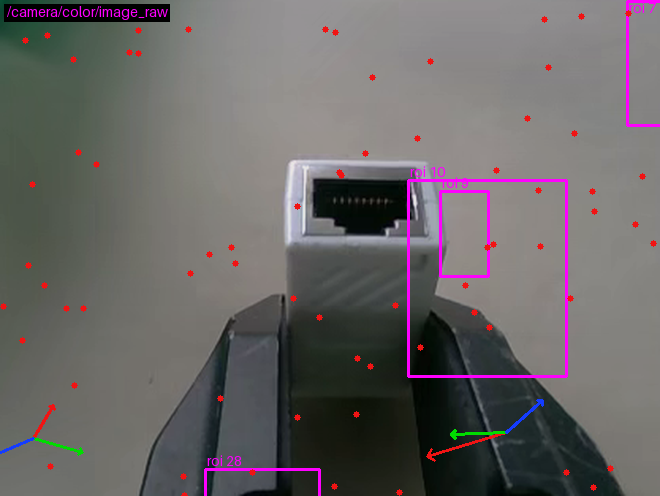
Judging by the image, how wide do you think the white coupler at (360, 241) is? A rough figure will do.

2cm

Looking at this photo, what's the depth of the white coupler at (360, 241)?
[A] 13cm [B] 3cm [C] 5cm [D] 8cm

[D]

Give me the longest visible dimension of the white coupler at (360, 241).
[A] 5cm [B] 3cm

[B]

